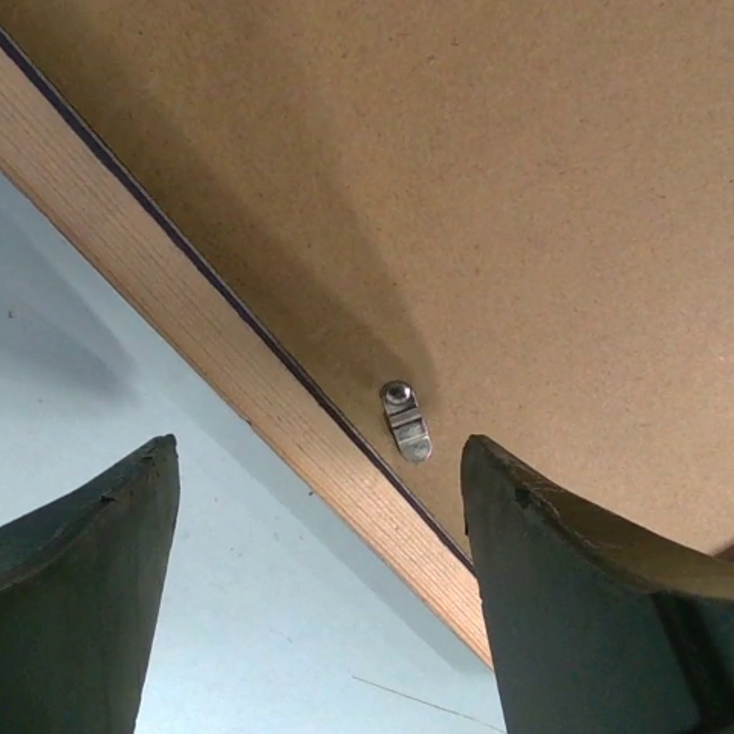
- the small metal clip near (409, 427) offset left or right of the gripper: 22 mm to the right.
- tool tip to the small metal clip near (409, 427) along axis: 12 mm.
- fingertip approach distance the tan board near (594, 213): 38 mm.
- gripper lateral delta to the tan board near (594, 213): 61 mm to the right.
